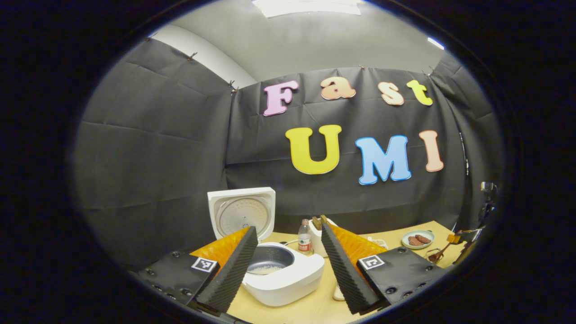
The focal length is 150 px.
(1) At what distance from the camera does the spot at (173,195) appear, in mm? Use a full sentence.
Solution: Relative to the camera, the spot at (173,195) sits at a depth of 619mm.
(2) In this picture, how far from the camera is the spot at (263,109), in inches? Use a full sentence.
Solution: From the viewpoint of this photo, the spot at (263,109) is 42.4in away.
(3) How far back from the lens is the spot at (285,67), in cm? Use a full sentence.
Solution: The spot at (285,67) has a depth from the camera of 229.5cm.
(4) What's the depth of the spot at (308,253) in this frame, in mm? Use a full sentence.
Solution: The spot at (308,253) sits 633mm from the camera.
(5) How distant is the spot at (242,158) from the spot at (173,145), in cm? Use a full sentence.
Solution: A straight line from the spot at (173,145) to the spot at (242,158) would be 53.4cm long.
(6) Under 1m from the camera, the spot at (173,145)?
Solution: yes
